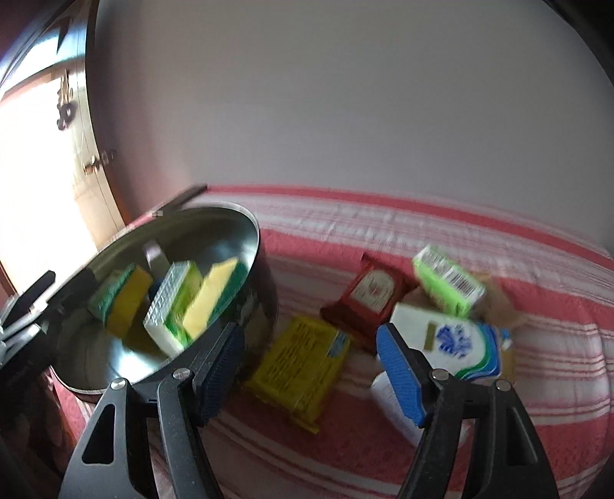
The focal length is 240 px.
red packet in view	Yes
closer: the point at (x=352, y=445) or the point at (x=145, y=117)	The point at (x=352, y=445)
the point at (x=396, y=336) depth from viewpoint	9.4 cm
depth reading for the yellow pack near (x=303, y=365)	14.7 cm
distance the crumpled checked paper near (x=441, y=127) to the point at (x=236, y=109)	Not in the image
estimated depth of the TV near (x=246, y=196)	No TV in this image
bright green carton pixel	(x=449, y=284)
